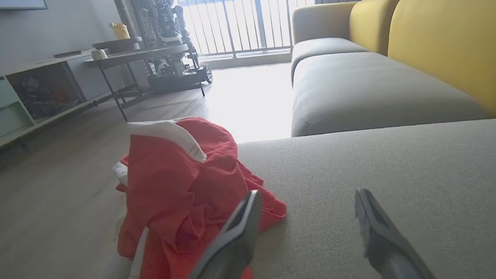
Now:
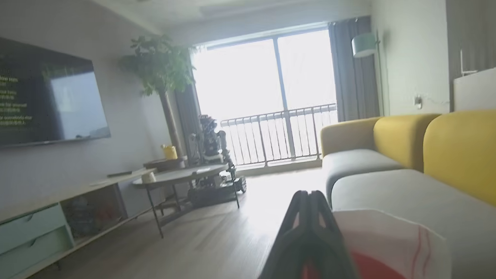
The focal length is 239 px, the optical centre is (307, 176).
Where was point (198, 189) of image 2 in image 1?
[159, 77]
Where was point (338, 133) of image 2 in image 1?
[311, 18]
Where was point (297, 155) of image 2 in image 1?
[269, 46]
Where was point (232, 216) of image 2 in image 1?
[197, 102]
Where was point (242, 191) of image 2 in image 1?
[207, 81]
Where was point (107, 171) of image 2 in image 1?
[53, 52]
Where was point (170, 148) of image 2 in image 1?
[120, 27]
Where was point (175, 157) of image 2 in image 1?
[127, 37]
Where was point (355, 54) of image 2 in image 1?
out of view
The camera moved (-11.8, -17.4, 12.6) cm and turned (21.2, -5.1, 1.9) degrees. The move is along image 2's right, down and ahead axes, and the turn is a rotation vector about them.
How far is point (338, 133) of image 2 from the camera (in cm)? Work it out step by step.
In image 1: (311, 18)
Lens distortion: small
With the camera's turn undone = (311, 18) rotated by (-21.2, 5.1, -1.9) degrees = (327, 123)
Shift in x = 327 - 338 = -11 px
Pixels from centre = 327 - 307 = 20 px
Depth = (focal length × move right - pixels from centre × move ahead) / shift = (239 × (-11.8) - 20 × 12.6) / (-11) = (-2820.2 - 252) / (-11) = -3072.2 / (-11) = 279.3 cm
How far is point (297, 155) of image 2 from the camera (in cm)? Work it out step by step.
In image 1: (269, 46)
Lens distortion: small
With the camera's turn undone = (269, 46) rotated by (-21.2, 5.1, -1.9) degrees = (291, 147)
Shift in y = 147 - 155 = -8 px, too small to triangulate
Depth by eye ≈ 399.0 cm
